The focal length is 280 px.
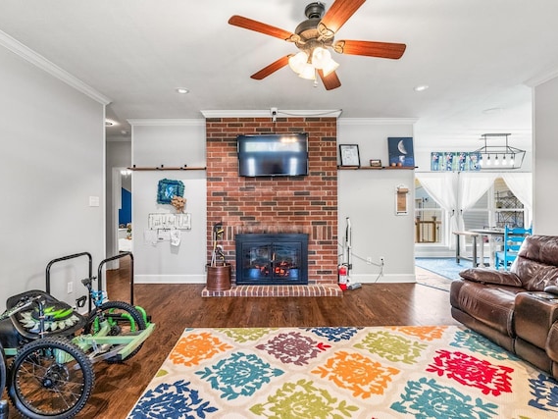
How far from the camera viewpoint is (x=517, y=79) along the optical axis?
310 cm

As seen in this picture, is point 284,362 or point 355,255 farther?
point 355,255

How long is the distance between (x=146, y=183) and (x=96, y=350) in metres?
2.96

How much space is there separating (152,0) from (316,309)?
3.13m

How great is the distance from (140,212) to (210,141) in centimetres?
156

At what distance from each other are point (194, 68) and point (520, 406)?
3497 mm

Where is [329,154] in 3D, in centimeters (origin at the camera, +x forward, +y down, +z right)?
(411, -79, 73)

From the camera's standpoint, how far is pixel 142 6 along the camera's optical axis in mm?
1872

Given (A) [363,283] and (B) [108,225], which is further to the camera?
(B) [108,225]

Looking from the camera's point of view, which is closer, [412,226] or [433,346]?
[433,346]

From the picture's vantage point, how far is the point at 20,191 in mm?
2328

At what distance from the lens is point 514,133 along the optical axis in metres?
5.31

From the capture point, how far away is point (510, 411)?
161 cm

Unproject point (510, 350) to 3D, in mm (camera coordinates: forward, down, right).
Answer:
(2177, 1066, 1742)

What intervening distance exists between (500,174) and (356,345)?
641 centimetres

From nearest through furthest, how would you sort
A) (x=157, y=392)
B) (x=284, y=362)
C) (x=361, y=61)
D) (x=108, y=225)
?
(x=157, y=392)
(x=284, y=362)
(x=361, y=61)
(x=108, y=225)

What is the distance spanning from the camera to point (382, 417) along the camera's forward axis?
5.10 ft

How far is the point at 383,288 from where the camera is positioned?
160 inches

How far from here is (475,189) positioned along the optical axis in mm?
6562

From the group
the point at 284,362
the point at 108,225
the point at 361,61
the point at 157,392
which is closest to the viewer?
the point at 157,392

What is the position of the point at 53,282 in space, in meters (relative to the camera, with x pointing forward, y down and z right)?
(2.72, 0.72, -2.23)

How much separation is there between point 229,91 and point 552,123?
3.43m

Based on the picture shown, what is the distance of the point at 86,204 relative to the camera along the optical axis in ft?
10.3
